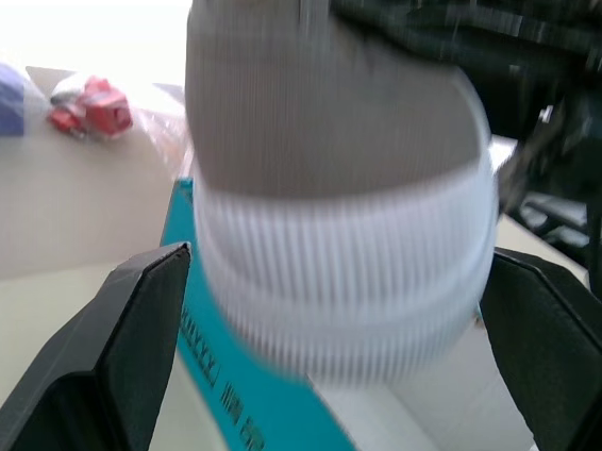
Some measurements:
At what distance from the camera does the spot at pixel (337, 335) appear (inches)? 3.1 in
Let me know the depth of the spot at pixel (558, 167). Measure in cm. 11.6 cm
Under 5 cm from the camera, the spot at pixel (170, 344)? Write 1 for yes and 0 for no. 0
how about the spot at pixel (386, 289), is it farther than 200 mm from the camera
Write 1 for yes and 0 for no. 0
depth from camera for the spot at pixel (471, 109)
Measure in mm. 92 mm
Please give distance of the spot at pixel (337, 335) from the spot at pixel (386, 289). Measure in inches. 0.5 in
